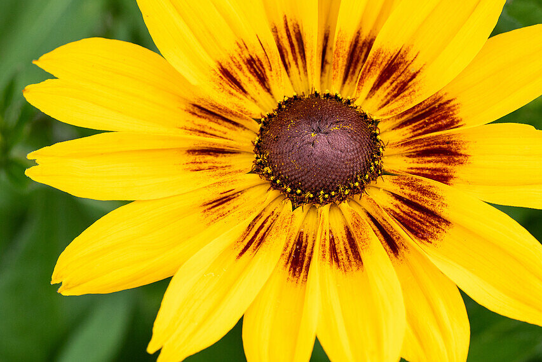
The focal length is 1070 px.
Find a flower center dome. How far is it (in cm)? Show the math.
Position in the image: (318, 149)
Edges: (255, 146), (382, 151)
Size in the image = sqrt((382 - 255)**2 + (151 - 146)**2) = 127 px
Actual size ~ 2.2 cm
Depth = focal length * actual size / size in the image = 1070 * 2.2 / 127 = 18.5 cm
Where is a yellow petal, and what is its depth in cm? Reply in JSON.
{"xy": [514, 165], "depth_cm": 17.1}
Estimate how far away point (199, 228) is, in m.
0.179
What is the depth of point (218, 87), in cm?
18.0
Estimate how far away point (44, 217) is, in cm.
24.3
